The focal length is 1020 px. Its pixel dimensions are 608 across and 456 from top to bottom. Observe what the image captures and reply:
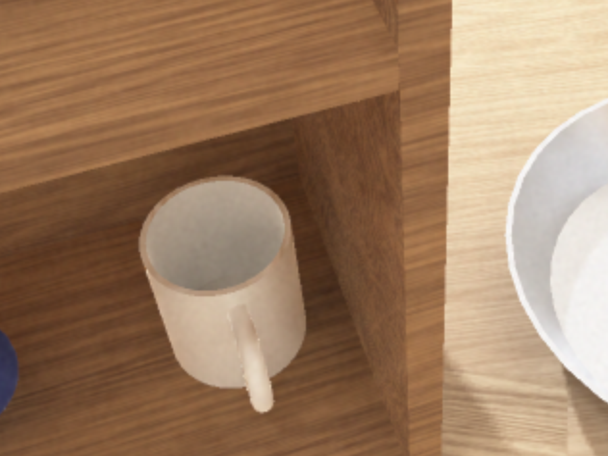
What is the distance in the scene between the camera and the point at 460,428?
51.6 centimetres

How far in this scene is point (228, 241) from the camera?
541 millimetres

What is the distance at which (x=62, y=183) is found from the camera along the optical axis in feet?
1.83

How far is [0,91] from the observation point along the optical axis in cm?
28.2

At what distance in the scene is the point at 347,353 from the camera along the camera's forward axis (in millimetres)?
531

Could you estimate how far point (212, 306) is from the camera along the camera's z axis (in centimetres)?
46.8

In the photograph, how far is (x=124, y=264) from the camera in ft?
1.90

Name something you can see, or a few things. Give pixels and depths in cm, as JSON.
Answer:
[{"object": "mug", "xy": [218, 254], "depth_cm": 54.8}]

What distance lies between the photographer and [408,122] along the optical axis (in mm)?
302
